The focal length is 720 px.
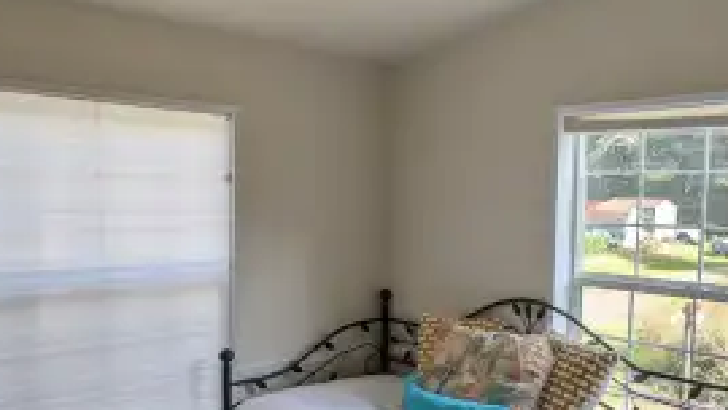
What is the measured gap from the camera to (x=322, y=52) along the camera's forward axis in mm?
3415

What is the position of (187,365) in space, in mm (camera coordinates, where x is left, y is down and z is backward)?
(728, 684, -3053)

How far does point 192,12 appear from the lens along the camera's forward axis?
2886 mm

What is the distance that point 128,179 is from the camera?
2.87 meters

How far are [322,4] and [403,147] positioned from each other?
932 millimetres

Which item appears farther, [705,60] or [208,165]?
[208,165]

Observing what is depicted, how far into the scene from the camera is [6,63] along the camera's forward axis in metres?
2.59

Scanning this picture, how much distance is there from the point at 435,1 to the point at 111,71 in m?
1.26

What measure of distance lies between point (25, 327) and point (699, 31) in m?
2.59

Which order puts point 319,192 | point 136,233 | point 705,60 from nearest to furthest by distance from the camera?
1. point 705,60
2. point 136,233
3. point 319,192

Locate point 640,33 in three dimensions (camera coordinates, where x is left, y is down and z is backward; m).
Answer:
(-1.03, -0.62, -2.61)

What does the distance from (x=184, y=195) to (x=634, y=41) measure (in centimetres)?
186

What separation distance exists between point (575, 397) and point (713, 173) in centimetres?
95

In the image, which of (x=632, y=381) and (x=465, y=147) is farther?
(x=465, y=147)

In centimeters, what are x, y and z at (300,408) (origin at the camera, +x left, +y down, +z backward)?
(24, 81, -282)

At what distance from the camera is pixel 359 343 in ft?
11.8

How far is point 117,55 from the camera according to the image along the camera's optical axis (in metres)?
2.82

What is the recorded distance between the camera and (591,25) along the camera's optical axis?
2758 mm

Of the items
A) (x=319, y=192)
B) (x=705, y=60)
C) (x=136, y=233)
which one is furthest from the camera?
(x=319, y=192)

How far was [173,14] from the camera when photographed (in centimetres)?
290

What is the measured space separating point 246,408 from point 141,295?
0.62m

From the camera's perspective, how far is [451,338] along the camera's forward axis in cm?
284

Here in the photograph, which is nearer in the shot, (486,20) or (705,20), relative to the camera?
(705,20)
